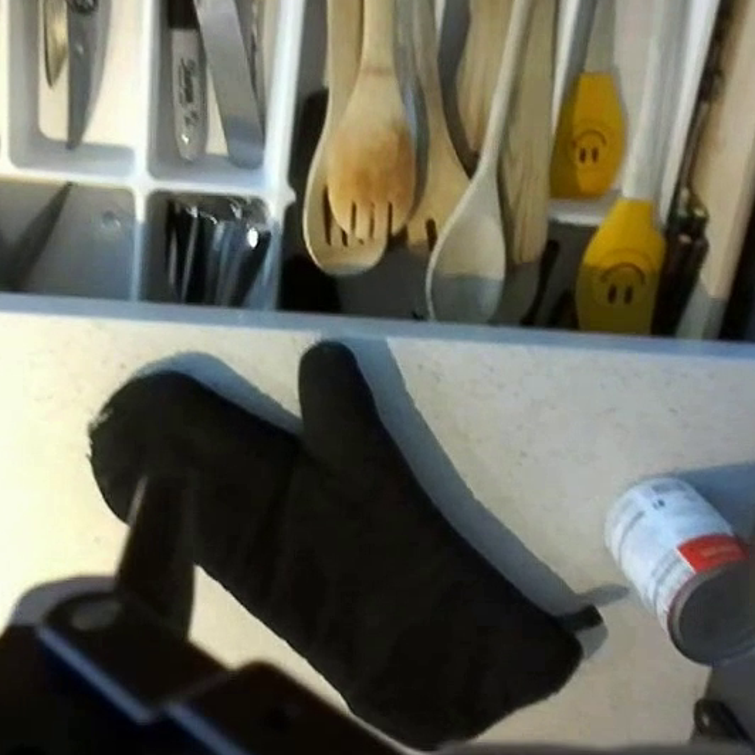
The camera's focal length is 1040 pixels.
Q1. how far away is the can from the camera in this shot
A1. about 61.9 cm

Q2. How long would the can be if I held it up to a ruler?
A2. about 12.8 cm

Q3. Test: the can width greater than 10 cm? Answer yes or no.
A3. no

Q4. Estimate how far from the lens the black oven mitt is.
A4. about 66.4 cm

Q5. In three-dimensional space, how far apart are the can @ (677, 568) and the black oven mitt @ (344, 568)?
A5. about 20.1 cm

